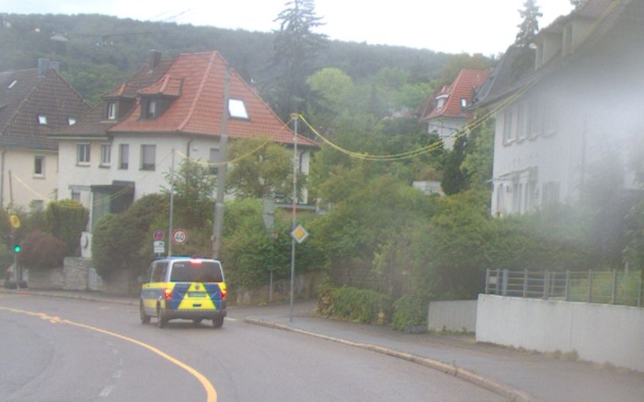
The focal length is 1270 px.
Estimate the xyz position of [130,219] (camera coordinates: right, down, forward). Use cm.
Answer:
(-915, 89, 6343)

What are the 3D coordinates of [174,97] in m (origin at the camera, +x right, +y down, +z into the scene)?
(-8.29, -5.59, 74.79)

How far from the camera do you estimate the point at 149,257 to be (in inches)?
2428

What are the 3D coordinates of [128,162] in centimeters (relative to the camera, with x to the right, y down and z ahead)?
(-1096, -200, 7523)

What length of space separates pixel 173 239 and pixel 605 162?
21785 mm

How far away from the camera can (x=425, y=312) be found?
33.3 m

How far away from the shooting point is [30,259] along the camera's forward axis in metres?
72.1

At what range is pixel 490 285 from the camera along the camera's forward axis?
28594mm

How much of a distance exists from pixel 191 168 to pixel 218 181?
1574 mm

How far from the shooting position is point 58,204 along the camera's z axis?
272 ft

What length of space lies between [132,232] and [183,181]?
3751 mm

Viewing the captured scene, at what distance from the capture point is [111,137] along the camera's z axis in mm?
76585

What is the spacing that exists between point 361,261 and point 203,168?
21328 millimetres

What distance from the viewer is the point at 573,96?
39055 millimetres

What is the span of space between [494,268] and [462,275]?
3.18ft

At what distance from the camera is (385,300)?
37.1 m

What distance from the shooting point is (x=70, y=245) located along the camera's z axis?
73202mm

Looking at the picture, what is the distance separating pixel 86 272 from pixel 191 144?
28.5ft
